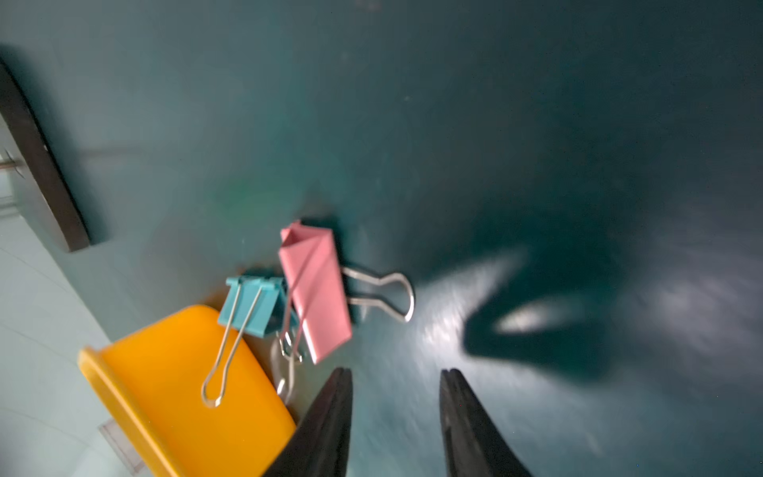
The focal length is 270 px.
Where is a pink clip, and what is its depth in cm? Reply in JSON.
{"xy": [308, 249], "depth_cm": 10.7}
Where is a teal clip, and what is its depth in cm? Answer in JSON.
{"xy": [263, 322], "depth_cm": 13.9}
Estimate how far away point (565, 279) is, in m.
0.075
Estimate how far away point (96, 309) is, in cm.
53.8
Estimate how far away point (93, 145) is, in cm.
23.3
